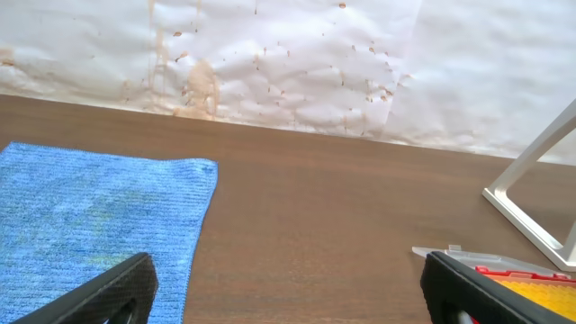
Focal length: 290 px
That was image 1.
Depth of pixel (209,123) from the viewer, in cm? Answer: 58.4 cm.
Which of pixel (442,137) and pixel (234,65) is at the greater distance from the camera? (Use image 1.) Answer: Pixel (442,137).
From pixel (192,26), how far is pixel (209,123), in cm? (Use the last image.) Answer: 17.9 cm.
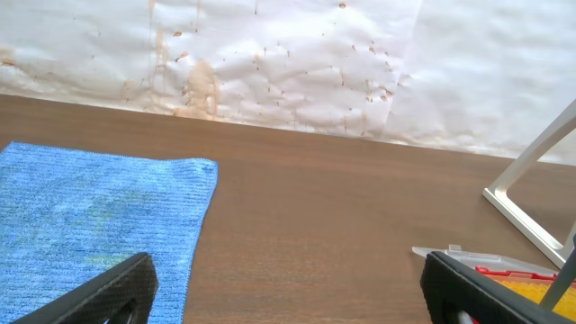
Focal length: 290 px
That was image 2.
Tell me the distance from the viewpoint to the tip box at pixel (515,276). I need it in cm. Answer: 33.0 cm.
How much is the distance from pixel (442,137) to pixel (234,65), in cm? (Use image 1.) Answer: 47.3 cm.
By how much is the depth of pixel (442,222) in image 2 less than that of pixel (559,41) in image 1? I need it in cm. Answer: 14.1 cm.
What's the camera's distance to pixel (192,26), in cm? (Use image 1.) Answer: 52.1 cm.
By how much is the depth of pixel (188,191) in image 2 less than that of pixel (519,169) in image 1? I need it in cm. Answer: 6.9 cm.
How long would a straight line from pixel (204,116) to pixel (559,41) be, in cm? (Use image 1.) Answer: 70.6 cm.
